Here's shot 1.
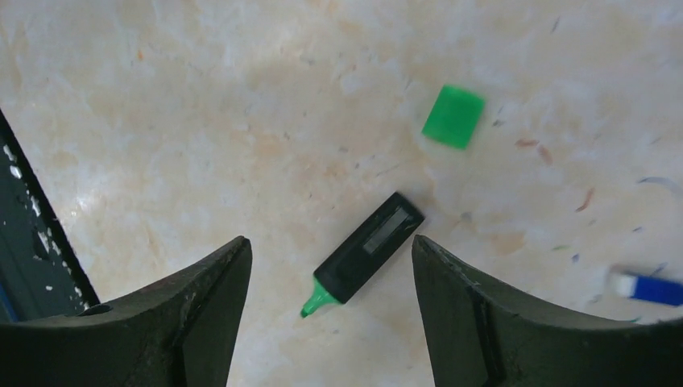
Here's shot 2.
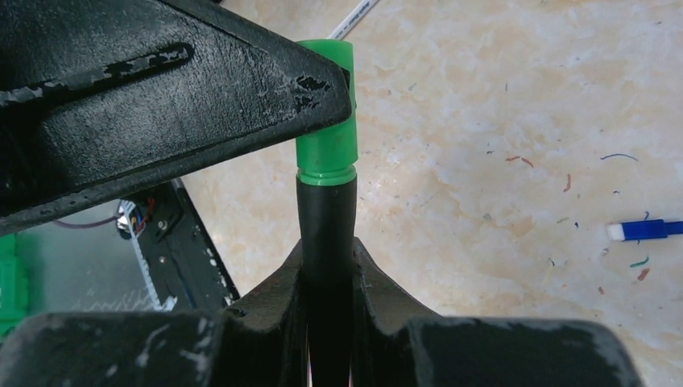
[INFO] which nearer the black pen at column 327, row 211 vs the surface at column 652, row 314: black pen at column 327, row 211
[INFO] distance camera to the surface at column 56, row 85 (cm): 7.0
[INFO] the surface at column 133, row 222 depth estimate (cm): 56.1
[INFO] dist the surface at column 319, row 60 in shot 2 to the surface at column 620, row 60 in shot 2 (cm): 30.7
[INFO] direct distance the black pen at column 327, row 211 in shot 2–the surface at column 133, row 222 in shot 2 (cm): 57.6
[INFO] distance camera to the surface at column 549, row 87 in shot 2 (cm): 29.3
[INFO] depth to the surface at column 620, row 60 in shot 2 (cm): 27.1
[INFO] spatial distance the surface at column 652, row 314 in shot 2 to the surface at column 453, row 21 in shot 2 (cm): 29.9
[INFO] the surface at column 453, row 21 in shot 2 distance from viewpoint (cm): 35.2
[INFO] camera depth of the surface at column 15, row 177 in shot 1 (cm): 27.2
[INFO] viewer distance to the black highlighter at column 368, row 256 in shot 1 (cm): 20.7
